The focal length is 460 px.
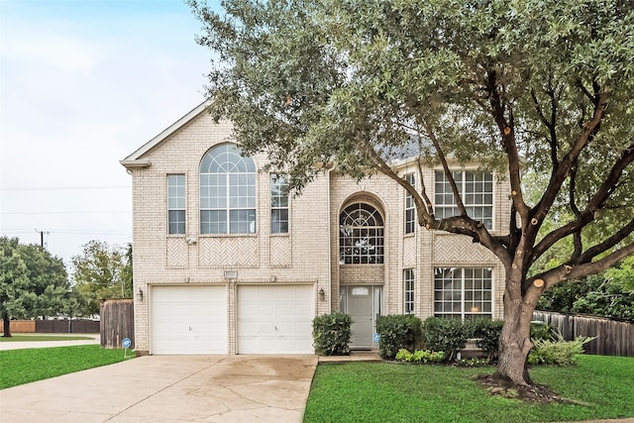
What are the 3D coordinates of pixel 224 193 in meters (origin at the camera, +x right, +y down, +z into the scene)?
(-2.68, -0.52, 13.41)

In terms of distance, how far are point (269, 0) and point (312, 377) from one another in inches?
295

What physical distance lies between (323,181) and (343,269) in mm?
2825

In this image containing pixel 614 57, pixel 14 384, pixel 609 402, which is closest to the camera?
pixel 614 57

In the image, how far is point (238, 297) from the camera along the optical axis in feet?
44.2

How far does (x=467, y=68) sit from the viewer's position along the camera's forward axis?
6969 millimetres

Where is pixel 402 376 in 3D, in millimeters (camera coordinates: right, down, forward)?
(1752, 3383, 9484)

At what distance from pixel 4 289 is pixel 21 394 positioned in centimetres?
1787

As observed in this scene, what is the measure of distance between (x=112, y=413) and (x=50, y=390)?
2.43m

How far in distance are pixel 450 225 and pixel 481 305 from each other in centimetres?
490

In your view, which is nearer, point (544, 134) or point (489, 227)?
point (544, 134)

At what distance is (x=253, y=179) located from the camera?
13.5 m

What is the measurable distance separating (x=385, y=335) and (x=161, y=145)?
8.21 metres

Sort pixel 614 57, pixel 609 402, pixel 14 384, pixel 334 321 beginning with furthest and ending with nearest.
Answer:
pixel 334 321, pixel 14 384, pixel 609 402, pixel 614 57

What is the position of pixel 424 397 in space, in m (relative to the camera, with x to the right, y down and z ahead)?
(1.81, 3.14, 7.82)

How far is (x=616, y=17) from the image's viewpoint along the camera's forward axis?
5.68 metres

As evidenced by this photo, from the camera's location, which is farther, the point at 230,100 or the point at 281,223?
the point at 281,223

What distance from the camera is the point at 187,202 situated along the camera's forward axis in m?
13.3

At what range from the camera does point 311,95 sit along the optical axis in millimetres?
8000

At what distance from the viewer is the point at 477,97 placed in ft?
26.1

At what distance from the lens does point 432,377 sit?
9.44 m

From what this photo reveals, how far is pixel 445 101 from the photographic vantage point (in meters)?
7.28

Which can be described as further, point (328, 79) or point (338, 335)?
point (338, 335)
